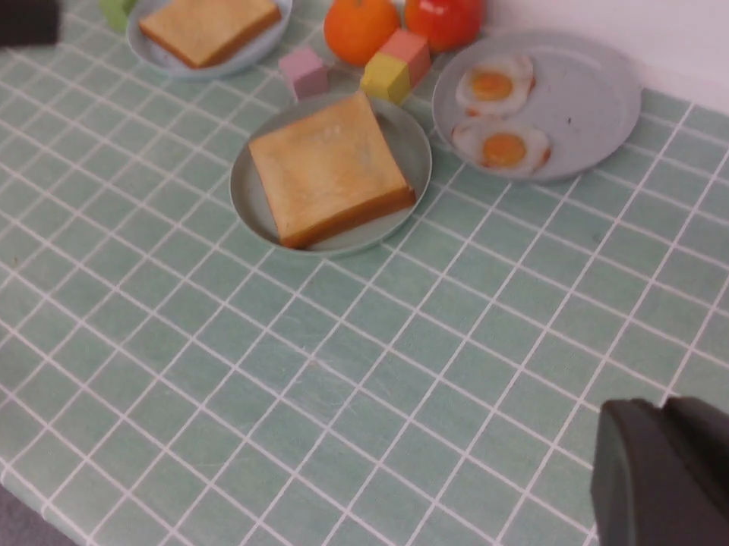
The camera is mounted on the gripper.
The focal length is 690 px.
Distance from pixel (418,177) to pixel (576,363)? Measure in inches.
Just about 8.6 inches.

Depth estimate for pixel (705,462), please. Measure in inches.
3.6 inches.

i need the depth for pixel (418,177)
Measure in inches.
The depth is 24.4 inches.

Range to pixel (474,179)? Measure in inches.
Maybe 24.6 inches.

